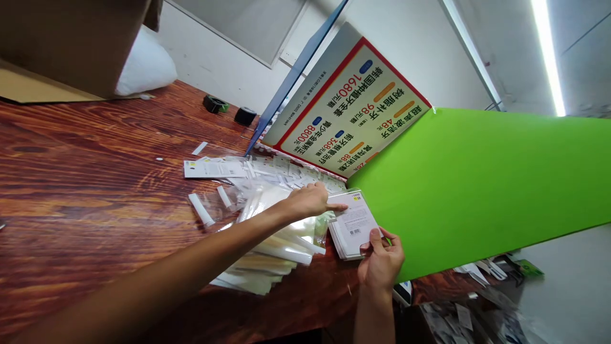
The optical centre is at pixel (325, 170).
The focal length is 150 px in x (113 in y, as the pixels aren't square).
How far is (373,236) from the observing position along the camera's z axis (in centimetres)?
31.2

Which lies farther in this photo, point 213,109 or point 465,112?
point 213,109

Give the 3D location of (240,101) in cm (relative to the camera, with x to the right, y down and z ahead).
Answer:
(-91.3, -98.9, 163.0)

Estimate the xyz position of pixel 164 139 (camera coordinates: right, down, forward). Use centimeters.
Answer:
(-46.6, -11.9, 43.8)

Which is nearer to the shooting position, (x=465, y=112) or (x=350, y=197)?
(x=350, y=197)

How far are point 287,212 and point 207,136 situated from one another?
564mm

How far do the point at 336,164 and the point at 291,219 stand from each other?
2.106ft

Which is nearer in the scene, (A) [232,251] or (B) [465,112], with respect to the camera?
(A) [232,251]

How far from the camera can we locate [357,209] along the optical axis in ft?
1.126

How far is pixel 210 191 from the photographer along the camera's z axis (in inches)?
14.70

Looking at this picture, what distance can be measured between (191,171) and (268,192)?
0.212 m

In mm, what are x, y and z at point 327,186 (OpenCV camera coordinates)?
(9, 95, 689)

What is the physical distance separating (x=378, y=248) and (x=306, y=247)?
0.133 meters

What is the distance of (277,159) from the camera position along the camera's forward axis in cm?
68.8

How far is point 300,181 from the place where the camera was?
0.601 metres

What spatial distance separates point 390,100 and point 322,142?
353 millimetres

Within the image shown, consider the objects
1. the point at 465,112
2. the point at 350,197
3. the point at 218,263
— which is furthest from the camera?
the point at 465,112

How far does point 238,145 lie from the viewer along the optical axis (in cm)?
62.1

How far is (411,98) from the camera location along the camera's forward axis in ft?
1.971

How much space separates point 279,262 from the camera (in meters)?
0.291

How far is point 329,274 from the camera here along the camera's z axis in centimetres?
34.8

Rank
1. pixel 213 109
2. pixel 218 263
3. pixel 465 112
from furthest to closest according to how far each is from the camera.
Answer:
pixel 213 109
pixel 465 112
pixel 218 263

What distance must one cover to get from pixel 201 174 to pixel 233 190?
0.096 meters
